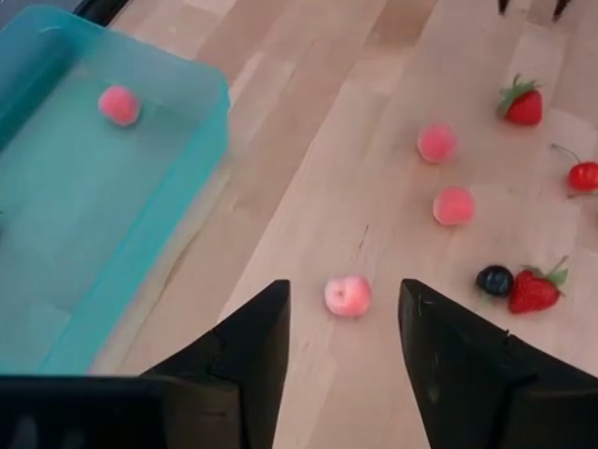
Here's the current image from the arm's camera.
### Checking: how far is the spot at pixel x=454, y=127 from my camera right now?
37.9 centimetres

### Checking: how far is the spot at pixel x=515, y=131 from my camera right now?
38.0 centimetres

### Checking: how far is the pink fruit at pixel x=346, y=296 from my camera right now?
29.2 centimetres

